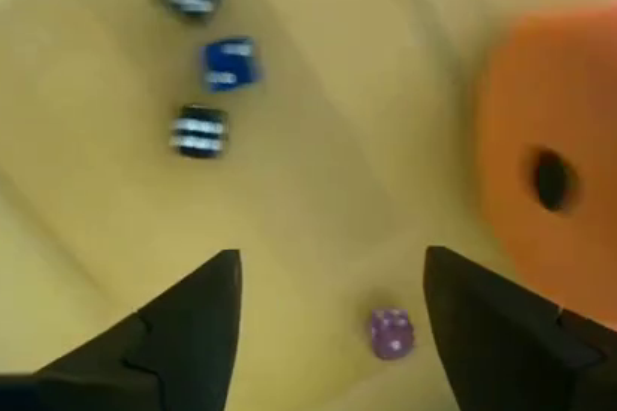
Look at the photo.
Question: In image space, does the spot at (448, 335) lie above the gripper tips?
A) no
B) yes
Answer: A

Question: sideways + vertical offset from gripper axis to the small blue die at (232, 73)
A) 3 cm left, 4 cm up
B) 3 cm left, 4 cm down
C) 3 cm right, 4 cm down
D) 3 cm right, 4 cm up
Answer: A

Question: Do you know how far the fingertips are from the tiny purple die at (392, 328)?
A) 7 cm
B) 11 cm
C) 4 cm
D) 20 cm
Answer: A

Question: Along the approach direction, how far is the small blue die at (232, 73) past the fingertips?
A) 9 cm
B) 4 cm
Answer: B

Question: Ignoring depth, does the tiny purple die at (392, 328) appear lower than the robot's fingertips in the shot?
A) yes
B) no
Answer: A

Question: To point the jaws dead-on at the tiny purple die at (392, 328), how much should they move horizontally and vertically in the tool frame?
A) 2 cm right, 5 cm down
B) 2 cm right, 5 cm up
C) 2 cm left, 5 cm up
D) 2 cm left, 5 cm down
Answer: A

